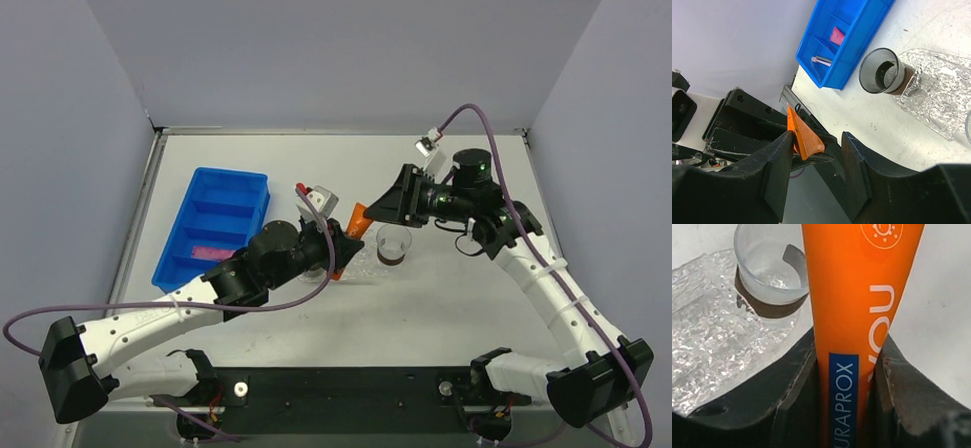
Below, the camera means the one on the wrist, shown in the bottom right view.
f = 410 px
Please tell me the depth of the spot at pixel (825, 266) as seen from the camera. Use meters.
0.102 m
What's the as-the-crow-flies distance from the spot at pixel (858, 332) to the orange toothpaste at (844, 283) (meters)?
0.013 m
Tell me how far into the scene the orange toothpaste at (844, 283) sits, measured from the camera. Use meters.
0.102 m
